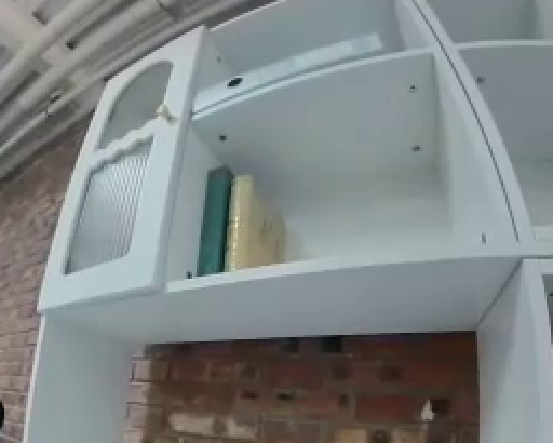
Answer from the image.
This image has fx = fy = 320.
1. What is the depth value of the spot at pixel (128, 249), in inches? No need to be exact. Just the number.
19
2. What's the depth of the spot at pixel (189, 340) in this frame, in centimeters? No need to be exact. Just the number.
65
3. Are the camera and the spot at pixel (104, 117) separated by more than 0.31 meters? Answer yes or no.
yes
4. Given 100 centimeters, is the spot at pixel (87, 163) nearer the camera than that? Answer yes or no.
yes
